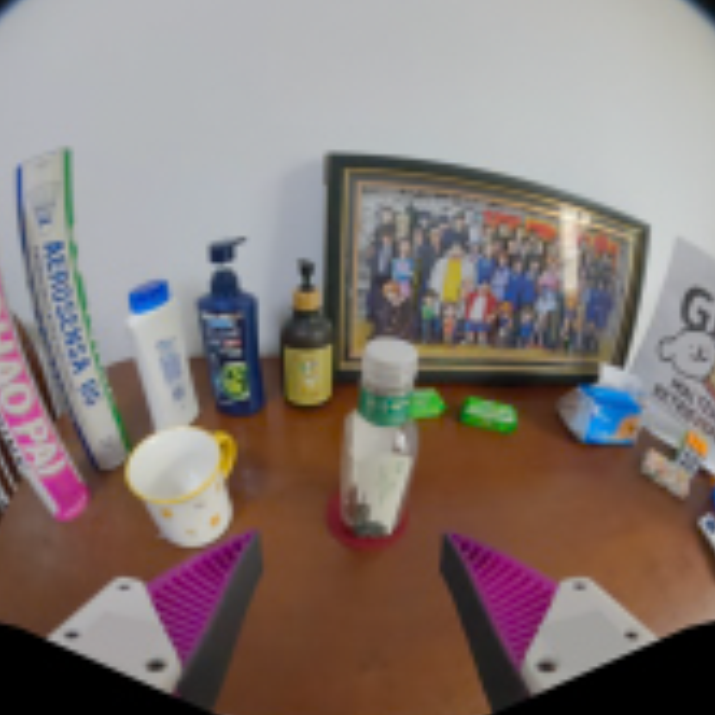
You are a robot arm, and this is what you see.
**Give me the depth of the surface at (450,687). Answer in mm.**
212 mm.

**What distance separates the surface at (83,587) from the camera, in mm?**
245 mm.

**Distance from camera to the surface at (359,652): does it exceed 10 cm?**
Yes.

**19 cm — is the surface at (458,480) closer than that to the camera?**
No.

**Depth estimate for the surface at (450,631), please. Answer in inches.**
10.3 in.

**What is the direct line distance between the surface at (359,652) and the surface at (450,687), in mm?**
86 mm.

